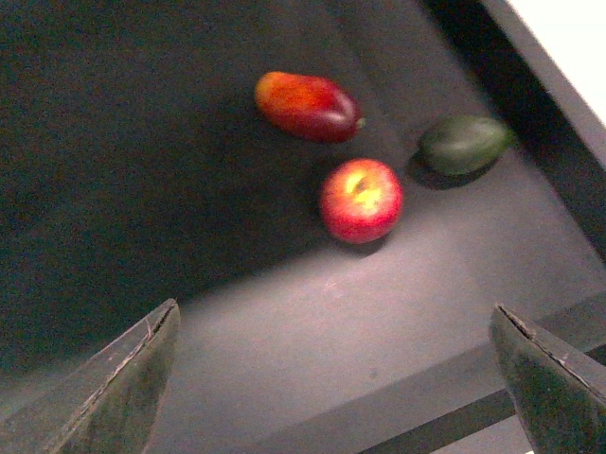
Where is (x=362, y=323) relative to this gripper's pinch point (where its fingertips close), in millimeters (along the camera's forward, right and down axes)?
(259, 48, 65)

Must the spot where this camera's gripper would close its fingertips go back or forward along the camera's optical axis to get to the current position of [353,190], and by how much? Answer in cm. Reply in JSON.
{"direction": "forward", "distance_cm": 23.7}

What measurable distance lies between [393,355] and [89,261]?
1.047 ft

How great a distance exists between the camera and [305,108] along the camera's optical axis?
1.305 ft

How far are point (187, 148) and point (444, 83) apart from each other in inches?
12.30

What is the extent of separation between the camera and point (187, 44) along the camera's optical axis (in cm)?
47.7

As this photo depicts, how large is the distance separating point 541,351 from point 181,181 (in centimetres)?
39.1

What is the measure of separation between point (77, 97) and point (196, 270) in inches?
10.76

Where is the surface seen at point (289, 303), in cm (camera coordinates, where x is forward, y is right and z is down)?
(36.7, -1.4, 7.0)

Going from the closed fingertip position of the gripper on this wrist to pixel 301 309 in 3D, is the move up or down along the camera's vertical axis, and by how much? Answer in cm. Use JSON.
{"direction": "down", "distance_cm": 5.3}

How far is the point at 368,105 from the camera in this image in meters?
0.44

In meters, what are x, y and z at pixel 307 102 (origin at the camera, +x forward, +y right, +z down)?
(0.397, 0.004, -0.136)

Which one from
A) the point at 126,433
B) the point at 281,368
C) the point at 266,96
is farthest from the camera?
the point at 266,96

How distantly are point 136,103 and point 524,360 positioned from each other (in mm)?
479

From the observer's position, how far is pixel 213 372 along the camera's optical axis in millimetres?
347

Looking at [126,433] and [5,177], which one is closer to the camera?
[126,433]

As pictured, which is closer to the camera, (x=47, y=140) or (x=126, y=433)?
(x=126, y=433)

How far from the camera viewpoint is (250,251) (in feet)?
1.26

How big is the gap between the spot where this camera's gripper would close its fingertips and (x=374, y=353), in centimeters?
27.2

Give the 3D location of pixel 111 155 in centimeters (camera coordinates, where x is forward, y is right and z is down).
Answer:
(42.9, -22.0, -8.7)

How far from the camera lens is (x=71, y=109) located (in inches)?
17.74

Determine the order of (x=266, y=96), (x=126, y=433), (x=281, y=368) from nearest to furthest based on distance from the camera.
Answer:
(x=126, y=433), (x=281, y=368), (x=266, y=96)

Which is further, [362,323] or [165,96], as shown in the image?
[165,96]

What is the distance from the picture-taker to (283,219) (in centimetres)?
39.5

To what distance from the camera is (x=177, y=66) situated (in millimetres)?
466

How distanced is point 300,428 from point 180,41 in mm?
470

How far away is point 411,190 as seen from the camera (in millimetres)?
402
